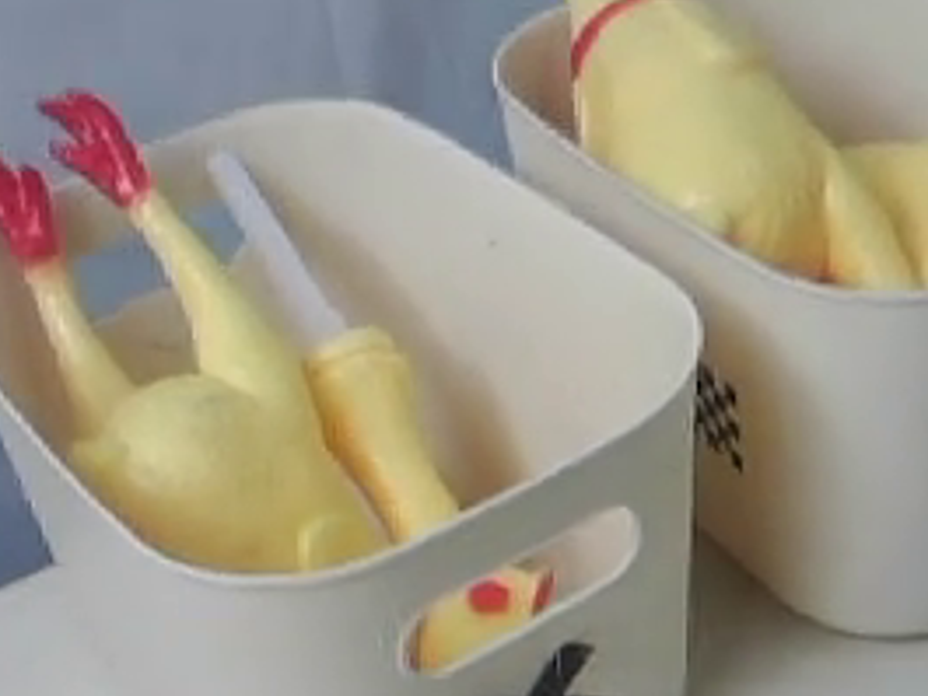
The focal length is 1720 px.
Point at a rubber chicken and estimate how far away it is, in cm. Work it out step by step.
Pixel: (677, 103)
Endpoints: (579, 118), (712, 15)
Size in the image = √((712 - 579)² + (118 - 15)²) = 168 px
Physical size ≈ 5.9 cm
Distance = focal length · physical size / size in the image = 1720 · 5.9 / 168 = 60.4 cm
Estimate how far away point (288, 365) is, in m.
0.570
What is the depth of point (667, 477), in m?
0.494
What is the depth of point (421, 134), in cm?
61.4
